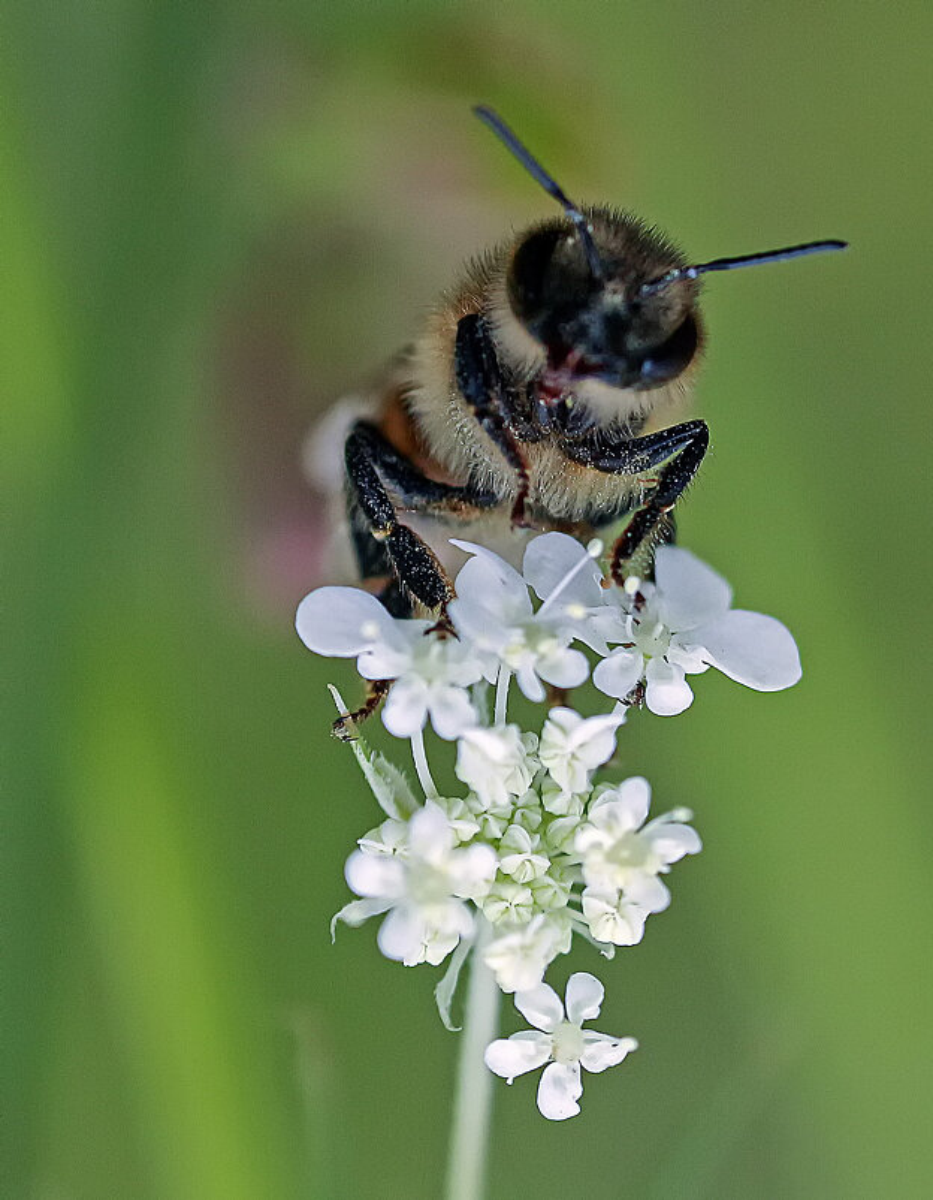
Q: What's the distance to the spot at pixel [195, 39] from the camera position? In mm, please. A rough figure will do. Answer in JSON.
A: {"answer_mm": 54}
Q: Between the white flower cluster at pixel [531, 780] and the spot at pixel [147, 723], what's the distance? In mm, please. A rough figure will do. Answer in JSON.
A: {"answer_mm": 17}
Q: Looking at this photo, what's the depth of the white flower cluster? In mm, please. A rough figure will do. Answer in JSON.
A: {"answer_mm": 41}
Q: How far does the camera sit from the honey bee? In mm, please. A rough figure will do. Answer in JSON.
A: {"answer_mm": 43}
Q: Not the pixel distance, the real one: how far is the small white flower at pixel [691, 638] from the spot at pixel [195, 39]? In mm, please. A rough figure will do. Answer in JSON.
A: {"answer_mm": 21}
